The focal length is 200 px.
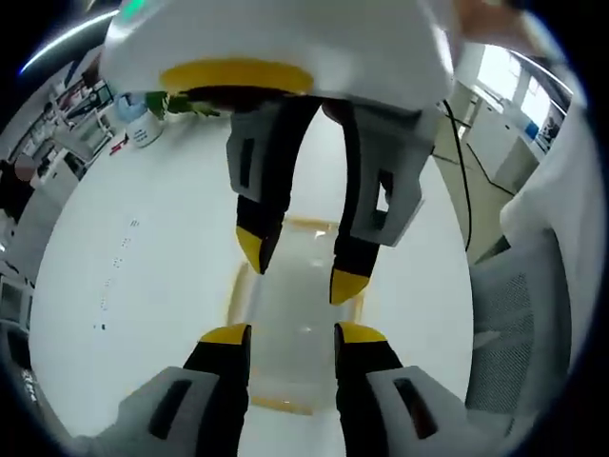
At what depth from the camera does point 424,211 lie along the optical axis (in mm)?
297

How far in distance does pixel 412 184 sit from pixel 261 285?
0.213m

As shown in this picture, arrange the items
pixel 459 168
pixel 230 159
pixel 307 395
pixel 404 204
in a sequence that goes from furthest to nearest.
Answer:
pixel 459 168 → pixel 307 395 → pixel 230 159 → pixel 404 204

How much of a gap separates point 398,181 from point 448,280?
10.36 inches

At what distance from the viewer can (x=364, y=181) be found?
0.074 m

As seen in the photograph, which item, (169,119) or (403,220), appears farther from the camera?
(169,119)

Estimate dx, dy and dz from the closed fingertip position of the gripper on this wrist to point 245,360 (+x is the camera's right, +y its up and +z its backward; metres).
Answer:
(-0.022, -0.007, 0.051)

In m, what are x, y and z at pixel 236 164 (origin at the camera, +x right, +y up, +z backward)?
(-0.033, 0.034, -0.097)

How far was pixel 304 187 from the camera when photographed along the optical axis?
0.323 meters

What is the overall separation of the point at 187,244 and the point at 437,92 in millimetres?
318

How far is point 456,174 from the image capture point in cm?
155.9

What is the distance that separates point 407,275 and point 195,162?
1.450ft

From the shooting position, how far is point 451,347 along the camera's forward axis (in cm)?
18.0

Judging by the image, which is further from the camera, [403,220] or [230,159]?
[230,159]

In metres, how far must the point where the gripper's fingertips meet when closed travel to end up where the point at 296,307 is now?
0.108

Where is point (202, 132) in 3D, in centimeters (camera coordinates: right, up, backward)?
(-25.8, 25.6, -43.8)

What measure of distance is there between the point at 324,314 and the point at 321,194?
0.181 meters

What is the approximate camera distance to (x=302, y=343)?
0.665ft

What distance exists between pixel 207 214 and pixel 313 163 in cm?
20.5

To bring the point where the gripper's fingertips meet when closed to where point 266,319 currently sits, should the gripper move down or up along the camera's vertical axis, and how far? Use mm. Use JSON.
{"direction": "down", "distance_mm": 53}

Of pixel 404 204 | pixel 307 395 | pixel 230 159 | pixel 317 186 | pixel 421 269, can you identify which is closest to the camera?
pixel 404 204

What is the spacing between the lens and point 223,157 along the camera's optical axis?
37.1 centimetres

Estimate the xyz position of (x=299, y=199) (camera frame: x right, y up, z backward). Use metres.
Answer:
(-0.002, 0.048, -0.310)

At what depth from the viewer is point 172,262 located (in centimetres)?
25.4

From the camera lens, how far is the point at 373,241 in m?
0.088

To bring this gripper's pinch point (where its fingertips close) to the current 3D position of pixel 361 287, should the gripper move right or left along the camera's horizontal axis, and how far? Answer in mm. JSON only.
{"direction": "right", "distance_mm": 37}

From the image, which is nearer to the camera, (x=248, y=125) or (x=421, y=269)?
(x=248, y=125)
